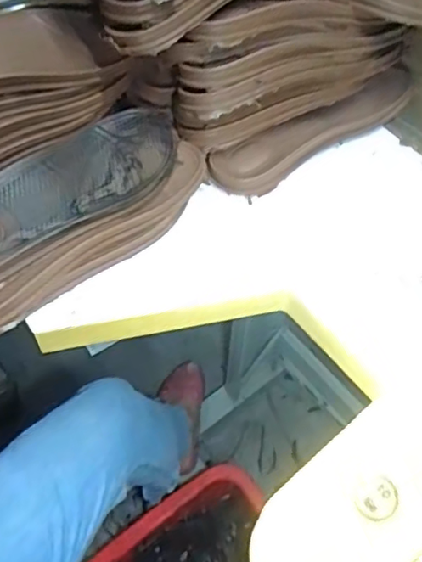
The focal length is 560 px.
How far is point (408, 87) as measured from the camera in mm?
648

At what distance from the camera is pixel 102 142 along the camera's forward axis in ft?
1.840

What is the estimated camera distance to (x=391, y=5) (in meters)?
0.532

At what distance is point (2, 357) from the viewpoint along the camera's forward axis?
1.181 meters

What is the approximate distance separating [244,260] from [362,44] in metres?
0.275

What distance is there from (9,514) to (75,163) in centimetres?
34.0

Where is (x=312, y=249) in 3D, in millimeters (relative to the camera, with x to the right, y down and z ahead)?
(107, -34, 587)

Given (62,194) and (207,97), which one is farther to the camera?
(207,97)

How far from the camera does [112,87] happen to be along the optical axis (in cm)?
58.5

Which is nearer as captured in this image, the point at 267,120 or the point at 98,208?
the point at 98,208

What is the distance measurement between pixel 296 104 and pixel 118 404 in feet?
1.306

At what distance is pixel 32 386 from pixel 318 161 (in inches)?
35.32

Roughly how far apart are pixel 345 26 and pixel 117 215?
1.050 ft

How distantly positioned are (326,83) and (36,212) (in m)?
0.340

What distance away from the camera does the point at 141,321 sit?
0.503 metres

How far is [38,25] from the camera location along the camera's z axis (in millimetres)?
584

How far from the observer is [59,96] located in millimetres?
550

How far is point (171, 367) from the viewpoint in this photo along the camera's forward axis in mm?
1293

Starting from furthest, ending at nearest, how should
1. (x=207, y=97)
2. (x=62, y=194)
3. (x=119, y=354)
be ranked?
(x=119, y=354), (x=207, y=97), (x=62, y=194)

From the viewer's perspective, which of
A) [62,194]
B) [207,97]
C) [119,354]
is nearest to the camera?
[62,194]

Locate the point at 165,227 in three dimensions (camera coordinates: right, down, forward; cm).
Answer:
(-4.4, -5.3, 54.3)

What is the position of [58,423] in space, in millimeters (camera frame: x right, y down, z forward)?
(-170, 157, 645)
